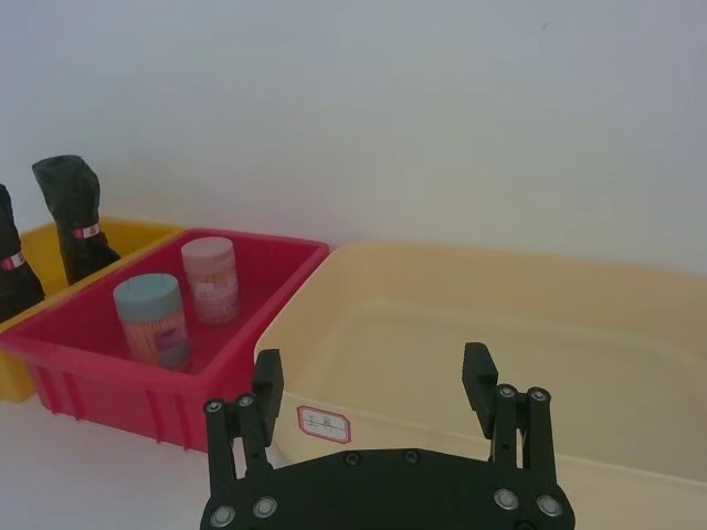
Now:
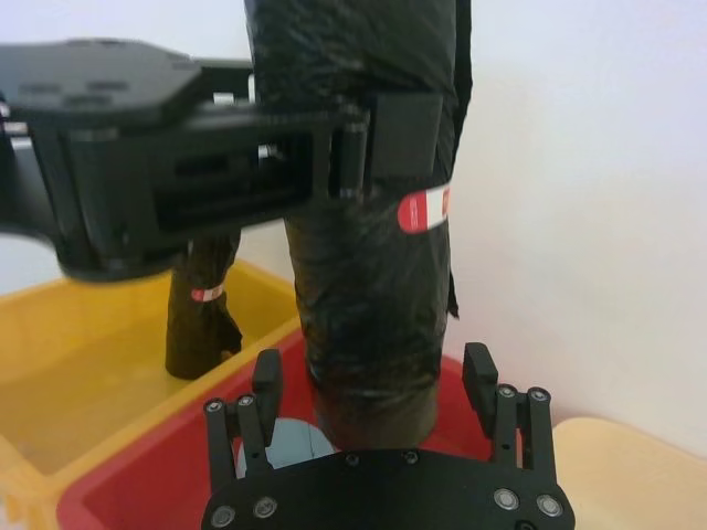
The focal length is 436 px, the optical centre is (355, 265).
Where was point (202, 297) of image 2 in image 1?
[82, 235]
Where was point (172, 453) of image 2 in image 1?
[78, 316]
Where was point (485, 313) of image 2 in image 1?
[287, 194]
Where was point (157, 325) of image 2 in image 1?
[62, 281]
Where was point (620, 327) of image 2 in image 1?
[362, 173]
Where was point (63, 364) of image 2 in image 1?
out of view
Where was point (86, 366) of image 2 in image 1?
hidden
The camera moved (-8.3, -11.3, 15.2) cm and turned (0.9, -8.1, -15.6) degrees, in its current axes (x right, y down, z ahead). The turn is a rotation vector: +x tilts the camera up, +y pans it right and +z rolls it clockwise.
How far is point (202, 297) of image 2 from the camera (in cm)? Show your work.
In image 1: (82, 235)
Lens distortion: small
Corrected for the turn = (82, 235) rotated by (-0.9, 8.1, 15.6) degrees = (177, 185)
Shift in y = 185 − 297 = -112 px
Pixels from centre = 185 − 265 = -80 px
Depth = (focal length × move down − pixels from centre × move ahead) / shift = (436 × (-11.3) − (-80) × 15.2) / (-112) = (-4926.8 − (-1216)) / (-112) = -3710.8 / (-112) = 33.1 cm
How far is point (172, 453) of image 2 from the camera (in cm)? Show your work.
In image 1: (78, 316)
Lens distortion: small
Corrected for the turn = (78, 316) rotated by (-0.9, 8.1, 15.6) degrees = (153, 256)
Shift in y = 256 − 453 = -197 px
Pixels from centre = 256 − 265 = -9 px
Depth = (focal length × move down − pixels from centre × move ahead) / shift = (436 × (-11.3) − (-9) × 15.2) / (-197) = (-4926.8 − (-136.8)) / (-197) = -4790 / (-197) = 24.3 cm
